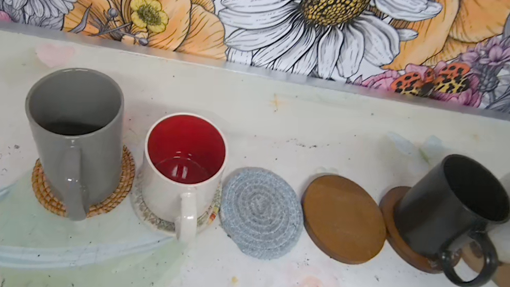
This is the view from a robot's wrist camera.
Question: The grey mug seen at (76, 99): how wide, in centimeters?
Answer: 7.3

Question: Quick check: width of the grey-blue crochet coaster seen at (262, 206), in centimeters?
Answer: 10.1

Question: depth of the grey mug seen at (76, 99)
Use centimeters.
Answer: 34.7

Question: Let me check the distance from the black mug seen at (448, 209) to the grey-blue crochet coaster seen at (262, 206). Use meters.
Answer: 0.203

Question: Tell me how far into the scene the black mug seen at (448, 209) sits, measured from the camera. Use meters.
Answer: 0.376

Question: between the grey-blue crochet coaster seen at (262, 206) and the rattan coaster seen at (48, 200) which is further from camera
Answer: grey-blue crochet coaster

